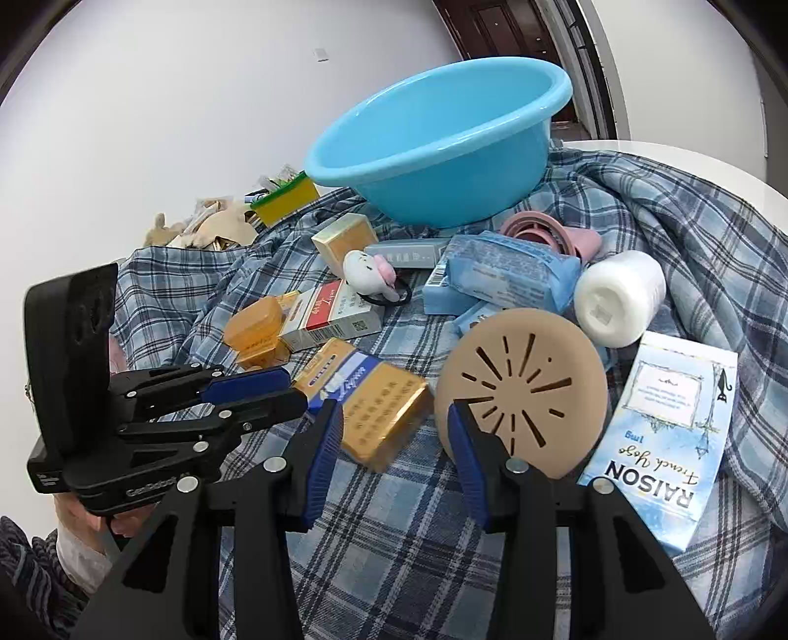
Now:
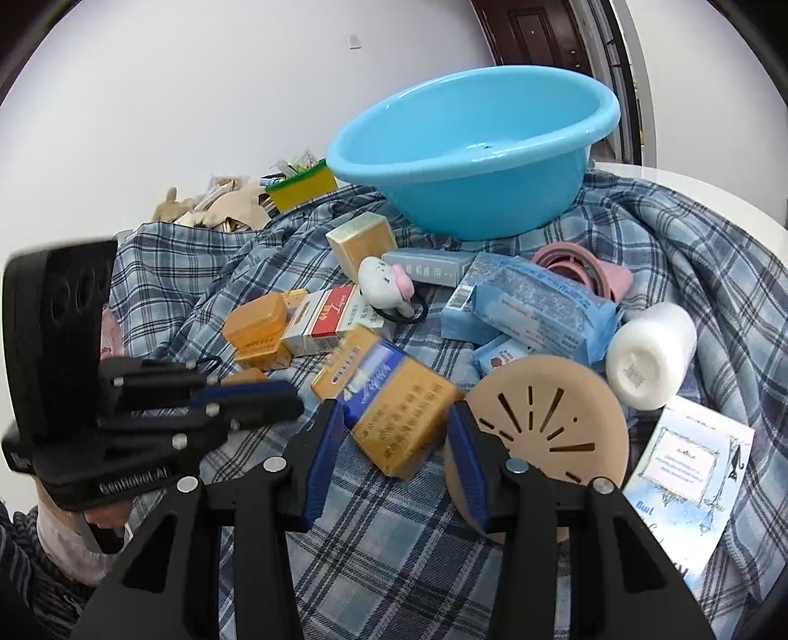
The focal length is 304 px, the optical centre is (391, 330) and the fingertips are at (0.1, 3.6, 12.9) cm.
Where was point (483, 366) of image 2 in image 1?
[463, 330]
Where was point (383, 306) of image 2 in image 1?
[369, 292]
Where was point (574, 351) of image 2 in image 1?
[542, 301]
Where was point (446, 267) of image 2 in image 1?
[424, 250]
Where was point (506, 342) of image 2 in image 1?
[483, 308]
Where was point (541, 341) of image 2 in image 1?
[512, 299]
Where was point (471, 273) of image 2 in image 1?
[447, 254]
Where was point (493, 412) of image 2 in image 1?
[474, 366]
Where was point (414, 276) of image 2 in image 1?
[395, 263]
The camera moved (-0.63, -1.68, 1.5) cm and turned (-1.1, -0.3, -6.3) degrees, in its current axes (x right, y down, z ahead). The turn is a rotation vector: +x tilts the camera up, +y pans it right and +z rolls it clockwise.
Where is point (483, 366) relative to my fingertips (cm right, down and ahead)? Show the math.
In image 1: (463, 330)
Lens distortion: small
Without the rotation = (463, 330) rotated by (1.1, 0.3, 6.3) degrees = (465, 332)
Shift in y = 332 − 366 = -34 px
Pixels from centre = 332 − 330 = 2 px
Depth = (focal length × move down − pixels from centre × move ahead) ÷ shift = (304 × (-1.68) − 2 × 1.5) ÷ (-34) = (-510.72 − 3) ÷ (-34) = -513.72 ÷ (-34) = 15.1 cm
Right of the camera = (x − centre x) × depth ÷ focal length = (483 − 391) × 15.1 ÷ 304 = 4.6 cm
Down from the camera = (y − centre y) × depth ÷ focal length = (366 − 330) × 15.1 ÷ 304 = 1.8 cm
Offset = (right, down, depth) − fingertips = (4.6, 1.8, 15.1) − (0.1, 3.6, 12.9) = (4.5, -1.8, 2.2) cm
Would the fingertips close on that exact spot? no
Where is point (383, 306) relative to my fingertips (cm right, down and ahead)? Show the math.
In image 1: (369, 292)
Lens distortion: small
Without the rotation = (369, 292) rotated by (1.1, 0.3, 6.3) degrees = (375, 284)
Shift in y = 284 − 306 = -22 px
Pixels from centre = 284 − 330 = -46 px
Depth = (focal length × move down − pixels from centre × move ahead) ÷ shift = (304 × (-1.68) − (-46) × 1.5) ÷ (-22) = (-510.72 − (-69)) ÷ (-22) = -441.72 ÷ (-22) = 20.1 cm
Right of the camera = (x − centre x) × depth ÷ focal length = (383 − 391) × 20.1 ÷ 304 = -0.5 cm
Down from the camera = (y − centre y) × depth ÷ focal length = (306 − 330) × 20.1 ÷ 304 = -1.6 cm
Offset = (right, down, depth) − fingertips = (-0.5, -1.6, 20.1) − (0.1, 3.6, 12.9) = (-0.6, -5.2, 7.2) cm
Would the fingertips close on that exact spot? no
